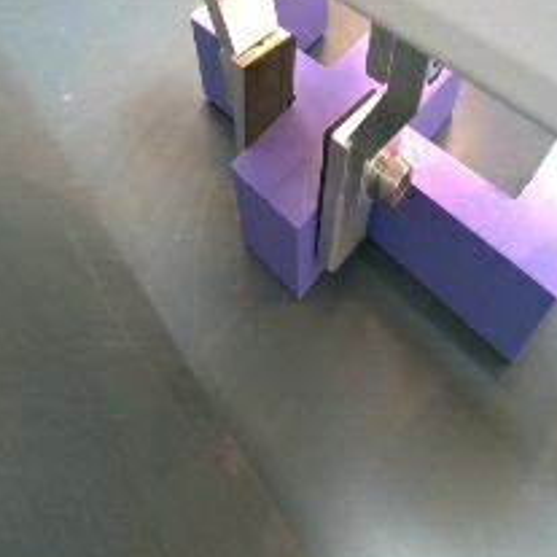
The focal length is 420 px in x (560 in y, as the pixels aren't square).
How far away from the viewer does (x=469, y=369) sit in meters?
0.135

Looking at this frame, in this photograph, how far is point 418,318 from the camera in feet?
0.473

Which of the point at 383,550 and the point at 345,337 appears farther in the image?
the point at 345,337

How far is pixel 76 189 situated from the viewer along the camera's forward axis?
164 millimetres

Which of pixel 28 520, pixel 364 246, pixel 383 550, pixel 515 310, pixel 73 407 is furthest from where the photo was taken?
pixel 364 246

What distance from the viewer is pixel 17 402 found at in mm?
85

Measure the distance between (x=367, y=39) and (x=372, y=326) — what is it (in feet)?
0.304

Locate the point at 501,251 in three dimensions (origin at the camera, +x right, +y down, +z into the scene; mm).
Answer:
(67, -6, 127)

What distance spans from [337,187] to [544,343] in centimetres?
7.9

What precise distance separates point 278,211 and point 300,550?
0.075m

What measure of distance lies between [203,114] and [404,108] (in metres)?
0.113

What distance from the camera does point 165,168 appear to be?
0.601 ft

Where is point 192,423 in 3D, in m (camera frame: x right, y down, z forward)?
(-0.023, 0.029, 0.113)

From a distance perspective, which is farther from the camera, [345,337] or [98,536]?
[345,337]

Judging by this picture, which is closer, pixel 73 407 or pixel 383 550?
pixel 73 407

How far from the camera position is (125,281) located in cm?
14.0

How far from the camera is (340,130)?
12.0 centimetres

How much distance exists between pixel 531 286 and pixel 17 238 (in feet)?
0.497

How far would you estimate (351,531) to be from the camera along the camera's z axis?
11.6cm

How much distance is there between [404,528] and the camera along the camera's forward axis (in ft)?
0.379

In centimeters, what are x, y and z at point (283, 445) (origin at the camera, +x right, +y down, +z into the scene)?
(0.2, 3.8, 12.7)

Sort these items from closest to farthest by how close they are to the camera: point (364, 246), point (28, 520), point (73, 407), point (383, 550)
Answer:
1. point (28, 520)
2. point (73, 407)
3. point (383, 550)
4. point (364, 246)
